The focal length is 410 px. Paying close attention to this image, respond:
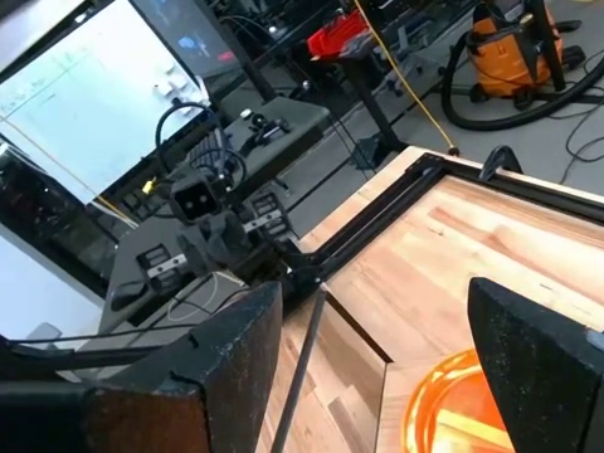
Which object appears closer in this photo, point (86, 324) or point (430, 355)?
point (430, 355)

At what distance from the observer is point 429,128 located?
3023 mm

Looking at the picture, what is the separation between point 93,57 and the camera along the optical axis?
10.313 feet

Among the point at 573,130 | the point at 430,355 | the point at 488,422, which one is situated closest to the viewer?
the point at 488,422

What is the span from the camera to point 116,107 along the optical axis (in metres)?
3.275

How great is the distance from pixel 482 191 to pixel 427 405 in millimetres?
404

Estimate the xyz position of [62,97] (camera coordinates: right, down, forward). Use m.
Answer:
(-1.760, -0.954, 3.177)

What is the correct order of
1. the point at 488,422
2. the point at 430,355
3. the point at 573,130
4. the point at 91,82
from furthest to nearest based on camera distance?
the point at 91,82
the point at 573,130
the point at 430,355
the point at 488,422

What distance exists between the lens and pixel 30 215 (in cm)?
352.4

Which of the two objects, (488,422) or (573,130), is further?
(573,130)

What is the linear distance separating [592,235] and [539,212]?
91 mm

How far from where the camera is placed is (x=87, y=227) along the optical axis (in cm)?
366.1

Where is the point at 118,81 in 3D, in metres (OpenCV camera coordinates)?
(-1.375, -1.101, 3.220)

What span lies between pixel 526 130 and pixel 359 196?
1914mm

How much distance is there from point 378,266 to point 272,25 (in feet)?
10.118

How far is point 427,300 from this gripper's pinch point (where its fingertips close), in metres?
0.496

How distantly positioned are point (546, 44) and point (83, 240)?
378.1cm

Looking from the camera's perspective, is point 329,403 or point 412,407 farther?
point 329,403

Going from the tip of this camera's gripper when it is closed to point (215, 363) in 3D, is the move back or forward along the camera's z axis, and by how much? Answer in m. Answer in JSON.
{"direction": "back", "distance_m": 0.043}

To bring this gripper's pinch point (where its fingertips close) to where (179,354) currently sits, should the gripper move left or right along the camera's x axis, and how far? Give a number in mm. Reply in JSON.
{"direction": "left", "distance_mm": 41}

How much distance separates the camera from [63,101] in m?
3.182

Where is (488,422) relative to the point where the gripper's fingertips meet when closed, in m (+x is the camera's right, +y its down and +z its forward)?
(0.149, 0.159, 0.247)

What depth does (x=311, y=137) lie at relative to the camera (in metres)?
1.059

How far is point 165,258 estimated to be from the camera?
0.510 meters

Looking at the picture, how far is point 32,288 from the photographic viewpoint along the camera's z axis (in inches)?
137.66

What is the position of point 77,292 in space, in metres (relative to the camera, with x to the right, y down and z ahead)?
(-1.931, 0.572, 3.714)

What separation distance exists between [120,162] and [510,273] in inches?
134.24
